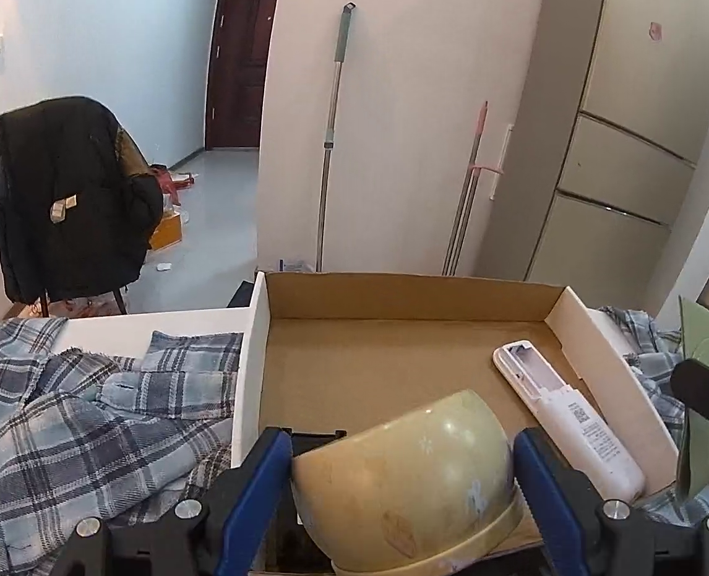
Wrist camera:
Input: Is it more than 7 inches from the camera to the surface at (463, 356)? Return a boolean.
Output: true
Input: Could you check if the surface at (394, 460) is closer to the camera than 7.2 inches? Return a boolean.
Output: true
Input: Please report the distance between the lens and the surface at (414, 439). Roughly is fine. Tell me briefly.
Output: Looks like 4 inches.
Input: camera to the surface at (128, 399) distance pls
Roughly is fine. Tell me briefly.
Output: 8 inches from the camera.
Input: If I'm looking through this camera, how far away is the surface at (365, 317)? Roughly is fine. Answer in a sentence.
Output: The camera is 11 inches from the surface at (365, 317).
